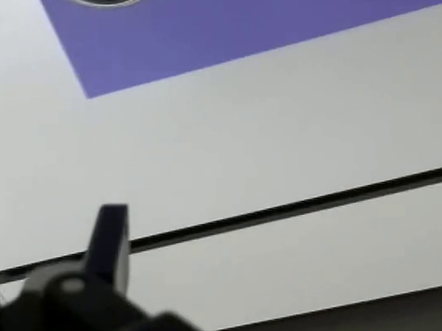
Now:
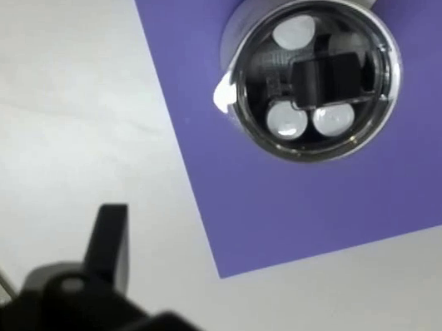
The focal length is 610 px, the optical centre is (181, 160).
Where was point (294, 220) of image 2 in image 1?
[143, 47]
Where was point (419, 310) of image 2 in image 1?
[258, 119]
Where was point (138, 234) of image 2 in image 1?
[11, 63]
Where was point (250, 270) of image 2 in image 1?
[112, 90]
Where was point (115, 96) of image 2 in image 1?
out of view
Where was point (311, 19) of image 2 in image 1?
out of view
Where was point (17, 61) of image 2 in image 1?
out of view
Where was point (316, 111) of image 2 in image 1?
out of view
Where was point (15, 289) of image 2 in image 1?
out of view
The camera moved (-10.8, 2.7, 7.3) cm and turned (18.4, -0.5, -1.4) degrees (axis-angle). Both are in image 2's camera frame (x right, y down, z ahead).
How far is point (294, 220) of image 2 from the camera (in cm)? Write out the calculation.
Same point in image 1: (143, 47)
Lens distortion: small
Without the rotation = (143, 47) rotated by (-18.4, 0.5, 1.4) degrees = (149, 244)
Shift in x = 149 - 294 = -145 px
Pixels from centre = 149 - 181 = -32 px
Depth = (focal length · move right - pixels from centre · move ahead) / shift = (610 · (-10.8) - (-32) · 7.3) / (-145) = (-6588 - (-233.6)) / (-145) = -6354.4 / (-145) = 43.8 cm
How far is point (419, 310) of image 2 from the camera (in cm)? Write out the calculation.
Same point in image 1: (258, 119)
Lens distortion: small
Without the rotation = (258, 119) rotated by (-18.4, 0.5, 1.4) degrees = (265, 320)
Shift in x = 265 - 419 = -154 px
Pixels from centre = 265 - 181 = 84 px
Depth = (focal length · move right - pixels from centre · move ahead) / shift = (610 · (-10.8) - 84 · 7.3) / (-154) = (-6588 - 613.2) / (-154) = -7201.2 / (-154) = 46.8 cm
